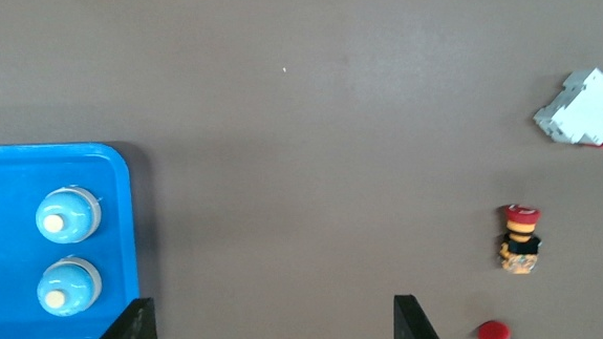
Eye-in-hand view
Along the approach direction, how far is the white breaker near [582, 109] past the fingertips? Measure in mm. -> about 295 millimeters
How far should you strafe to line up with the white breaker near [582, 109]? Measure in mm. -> right by 329 millimeters
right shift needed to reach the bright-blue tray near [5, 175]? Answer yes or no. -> no
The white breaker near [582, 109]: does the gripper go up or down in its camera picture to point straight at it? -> up
